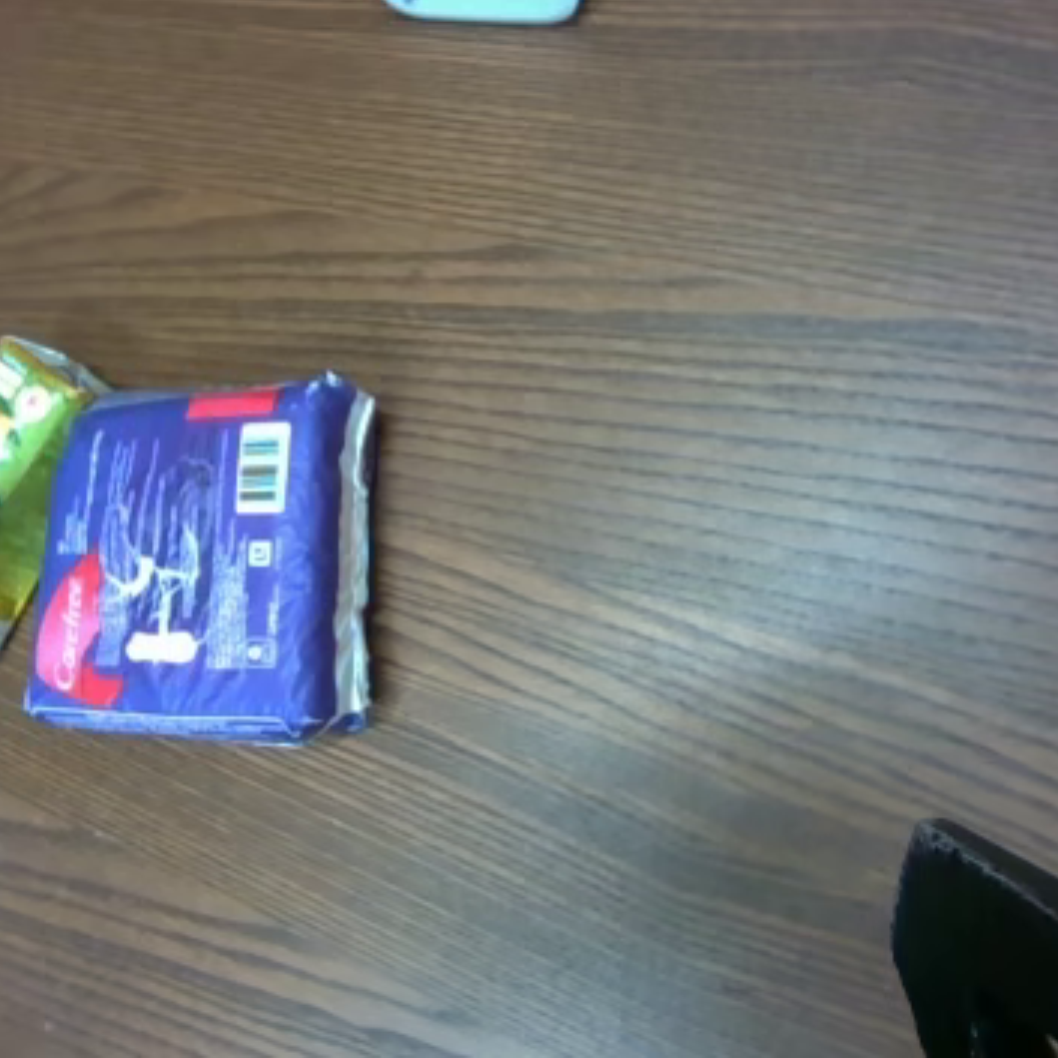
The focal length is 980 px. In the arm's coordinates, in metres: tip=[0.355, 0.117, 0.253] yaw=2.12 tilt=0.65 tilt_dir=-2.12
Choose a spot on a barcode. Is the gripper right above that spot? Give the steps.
Barcode: at (265, 439)
Going straight down, the gripper lands at: (663, 714)
Error right in the picture ≈ -0.130 m
Error up in the picture ≈ 0.095 m
Picture right, in the arm's axes = (cos(yaw), sin(yaw)) = (cos(2.12), sin(2.12)) = (-0.522, 0.853)
Picture up, in the arm's axes = (-sin(yaw), cos(yaw)) = (-0.853, -0.522)
Move = error right * picture right + error up * picture up = -0.130 * (-0.522, 0.853) + 0.095 * (-0.853, -0.522) = (-0.013, -0.160) m
New position = tip + move = (0.355, 0.117) + (-0.013, -0.160) = (0.342, -0.043) m
Distance to move = sqrt((-0.013)^2 + (-0.160)^2) = 0.161 m
Lined up (within 0.02 m)? 0.161 >= 0.02, so no
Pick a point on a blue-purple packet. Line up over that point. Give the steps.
Blue-purple packet: at (205, 558)
Going straight down, the gripper lands at: (663, 714)
Error right in the picture ≈ -0.151 m
Error up in the picture ≈ 0.052 m
Picture right, in the arm's axes = (cos(yaw), sin(yaw)) = (cos(2.12), sin(2.12)) = (-0.522, 0.853)
Picture up, in the arm's axes = (-sin(yaw), cos(yaw)) = (-0.853, -0.522)
Move = error right * picture right + error up * picture up = -0.151 * (-0.522, 0.853) + 0.052 * (-0.853, -0.522) = (0.034, -0.156) m
New position = tip + move = (0.355, 0.117) + (0.034, -0.156) = (0.389, -0.039) m
Distance to move = sqrt(0.034^2 + (-0.156)^2) = 0.160 m
Lined up to begin with (within 0.02 m)? 0.160 >= 0.02, so no
